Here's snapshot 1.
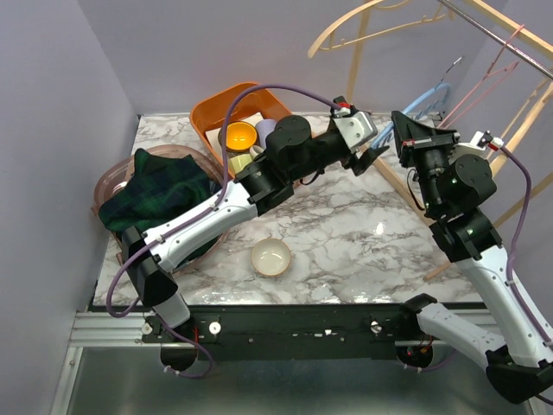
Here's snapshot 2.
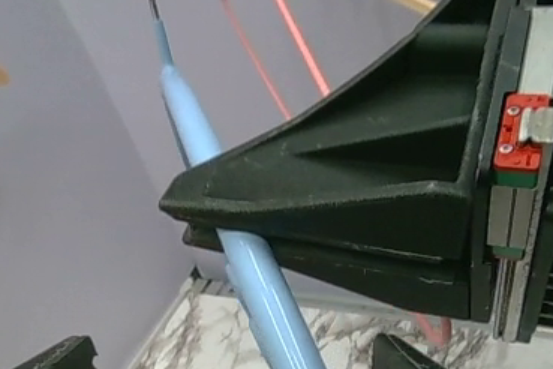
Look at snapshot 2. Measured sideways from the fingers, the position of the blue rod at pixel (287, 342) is 1.5cm right.
